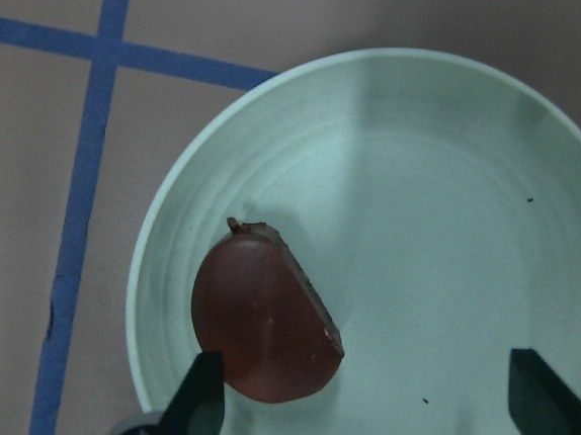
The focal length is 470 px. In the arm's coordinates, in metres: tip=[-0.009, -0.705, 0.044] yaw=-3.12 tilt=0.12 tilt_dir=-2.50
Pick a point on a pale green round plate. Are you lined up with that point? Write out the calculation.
Pale green round plate: at (455, 223)
Spot straight below the gripper: (347, 327)
Error right in the image: about 0.047 m
Error up in the image: about 0.043 m
Image right, in the arm's axes = (cos(yaw), sin(yaw)) = (cos(-3.12), sin(-3.12)) = (-1.000, -0.022)
Image up, in the arm's axes = (-sin(yaw), cos(yaw)) = (0.022, -1.000)
Move = error right * image right + error up * image up = 0.047 * (-1.000, -0.022) + 0.043 * (0.022, -1.000) = (-0.046, -0.044) m
Goal = tip + move = (-0.009, -0.705) + (-0.046, -0.044) = (-0.055, -0.749) m
Length of the move = sqrt((-0.046)^2 + (-0.044)^2) = 0.064 m
Lined up (within 0.02 m)? 0.064 >= 0.02, so no
